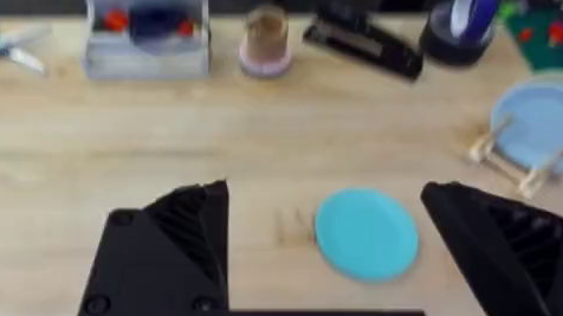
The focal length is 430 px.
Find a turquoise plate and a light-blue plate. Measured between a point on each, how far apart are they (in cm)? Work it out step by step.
Turquoise plate: pixel (366, 233), depth ~ 49.5 cm
Light-blue plate: pixel (549, 122), depth ~ 49.0 cm
Offset across the image ~ 24.3 cm
Depth offset = 49.5 - 49.0 = 0.5 cm
Distance = sqrt(offset across the image**2 + depth offset**2) = sqrt(24.3**2 + 0.5**2) = 24.3 cm
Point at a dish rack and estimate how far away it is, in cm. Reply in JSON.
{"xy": [534, 182], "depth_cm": 51.9}
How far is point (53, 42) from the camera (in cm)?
69.1
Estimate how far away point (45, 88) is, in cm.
63.4
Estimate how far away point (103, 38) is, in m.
0.627
